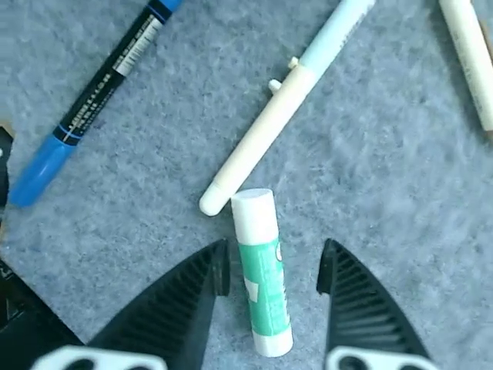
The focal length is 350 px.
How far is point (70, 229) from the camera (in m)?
0.17
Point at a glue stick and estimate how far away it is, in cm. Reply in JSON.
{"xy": [262, 278], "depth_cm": 16.0}
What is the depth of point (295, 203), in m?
0.17
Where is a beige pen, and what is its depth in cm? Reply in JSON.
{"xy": [471, 62], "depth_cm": 15.1}
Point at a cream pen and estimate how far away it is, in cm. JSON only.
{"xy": [285, 101], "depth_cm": 15.2}
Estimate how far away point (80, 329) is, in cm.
18.5
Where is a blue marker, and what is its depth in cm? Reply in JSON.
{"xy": [85, 101], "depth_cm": 15.0}
